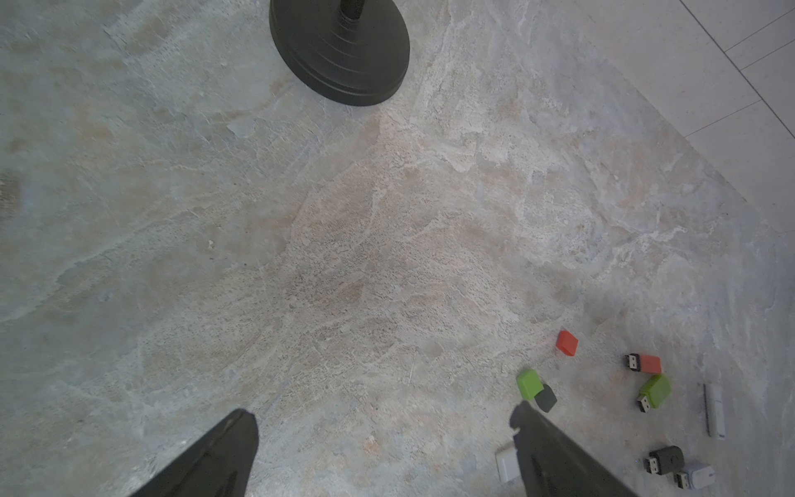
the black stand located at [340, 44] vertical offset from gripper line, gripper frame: up: 0.13 m
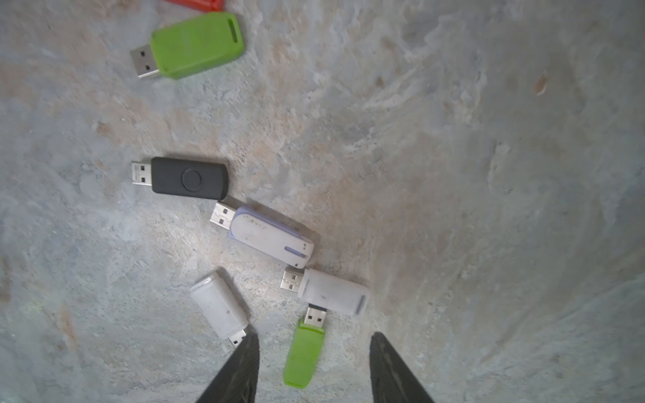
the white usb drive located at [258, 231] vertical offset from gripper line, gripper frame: up: 0.02 m
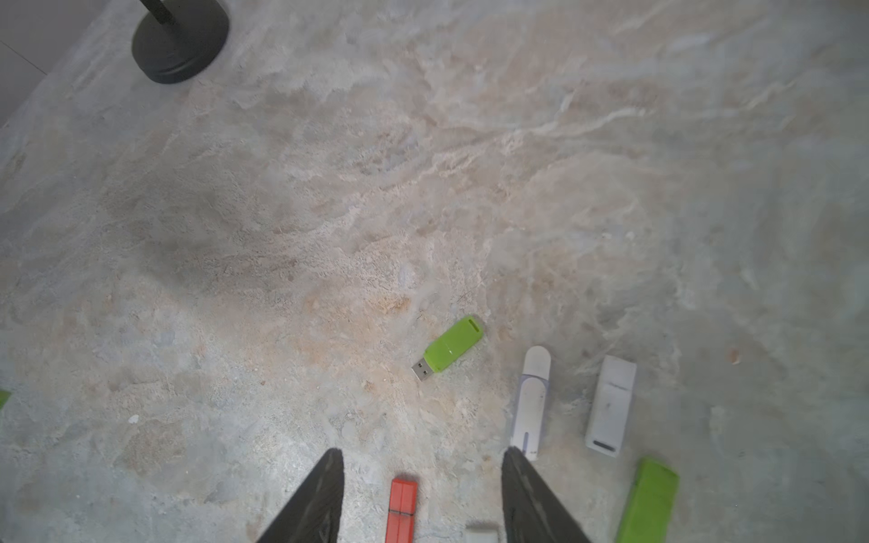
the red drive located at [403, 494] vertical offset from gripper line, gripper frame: down: 0.12 m
